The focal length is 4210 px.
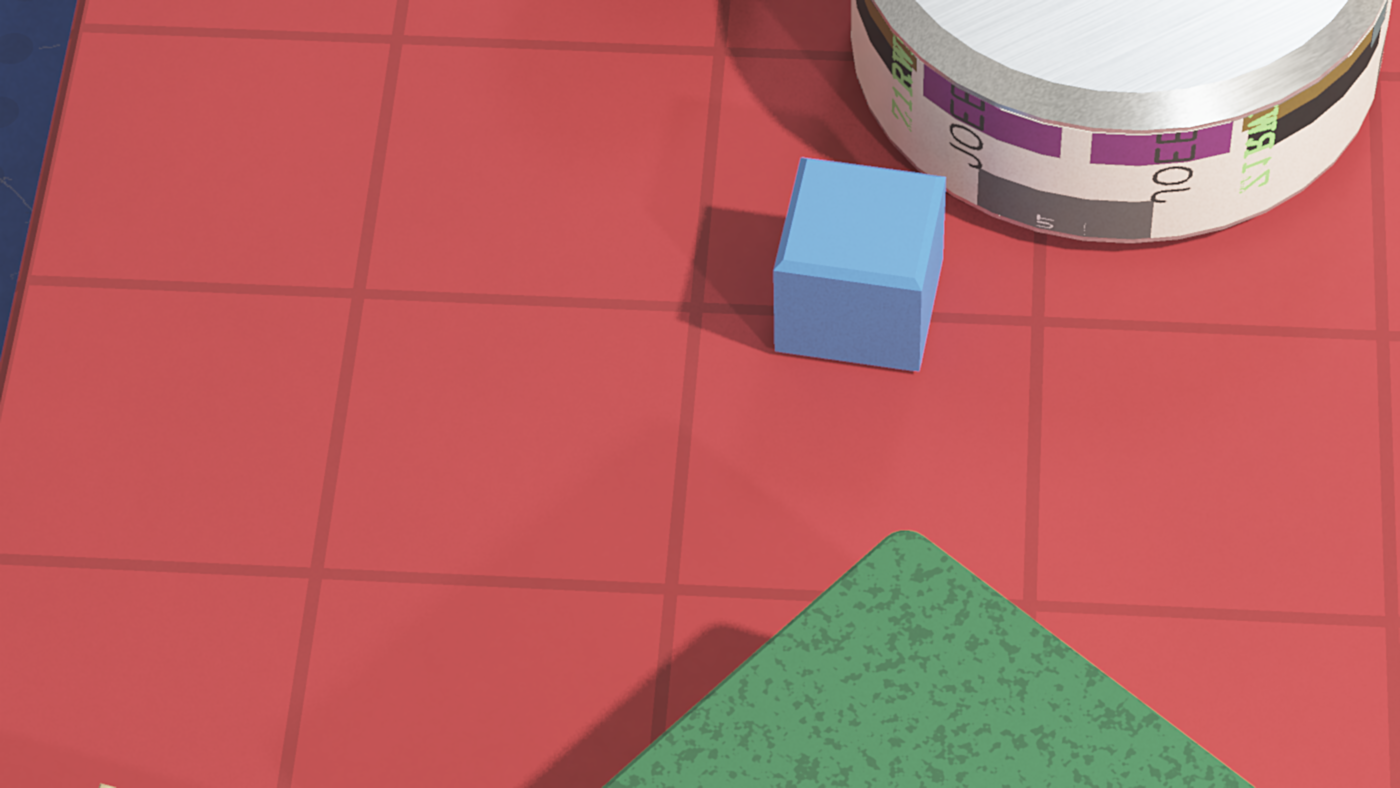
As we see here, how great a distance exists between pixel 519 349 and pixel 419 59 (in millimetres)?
62

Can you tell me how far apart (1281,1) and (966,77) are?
1.96 inches

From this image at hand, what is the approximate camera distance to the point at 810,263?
0.629m

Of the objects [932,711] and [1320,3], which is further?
[1320,3]

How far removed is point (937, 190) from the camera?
2.091 feet

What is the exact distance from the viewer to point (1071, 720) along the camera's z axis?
56.1 centimetres

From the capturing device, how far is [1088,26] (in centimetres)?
63.9

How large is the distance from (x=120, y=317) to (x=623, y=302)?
3.08 inches

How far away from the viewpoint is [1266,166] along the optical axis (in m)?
0.646

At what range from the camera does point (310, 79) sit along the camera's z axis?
2.240 feet

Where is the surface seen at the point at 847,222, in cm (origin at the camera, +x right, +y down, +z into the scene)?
(2.2, -2.6, 63.3)

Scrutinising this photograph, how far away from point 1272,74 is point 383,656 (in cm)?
15.9

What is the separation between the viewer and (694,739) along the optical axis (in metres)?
0.561

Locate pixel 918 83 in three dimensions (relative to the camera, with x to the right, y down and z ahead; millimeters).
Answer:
(34, -48, 647)

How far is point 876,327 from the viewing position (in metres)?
0.636

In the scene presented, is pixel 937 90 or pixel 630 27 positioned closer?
pixel 937 90

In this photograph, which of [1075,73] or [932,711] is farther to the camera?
[1075,73]

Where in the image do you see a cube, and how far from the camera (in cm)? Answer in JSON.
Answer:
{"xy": [859, 264], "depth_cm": 62.8}
